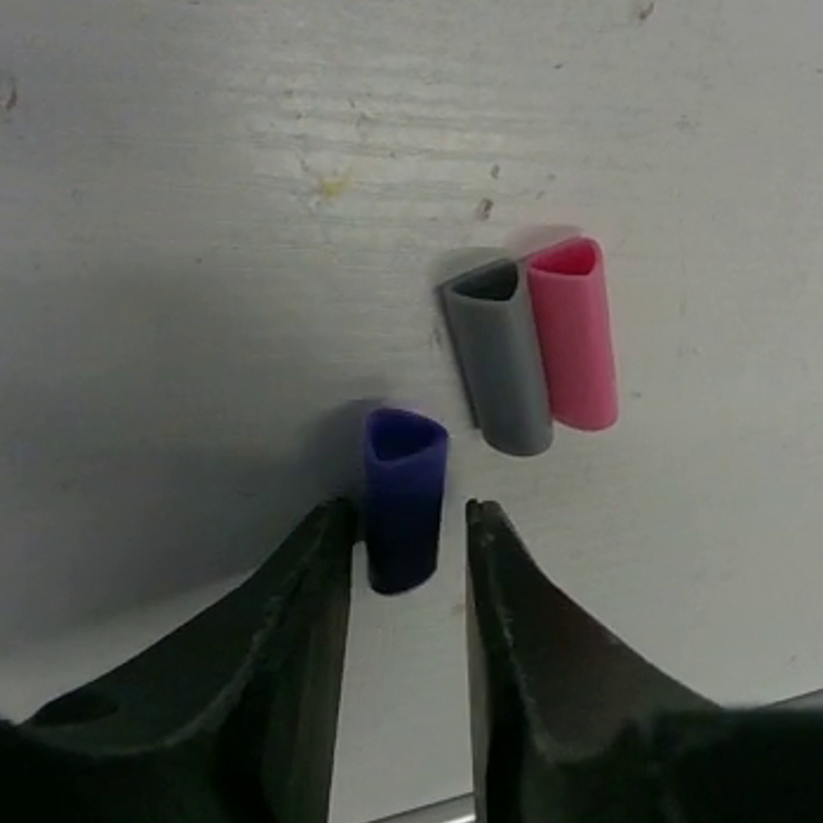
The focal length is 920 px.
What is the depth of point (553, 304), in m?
0.138
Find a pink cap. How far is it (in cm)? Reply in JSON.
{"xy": [567, 290], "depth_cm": 13.7}
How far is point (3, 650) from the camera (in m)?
0.136
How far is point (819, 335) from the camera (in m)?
0.179
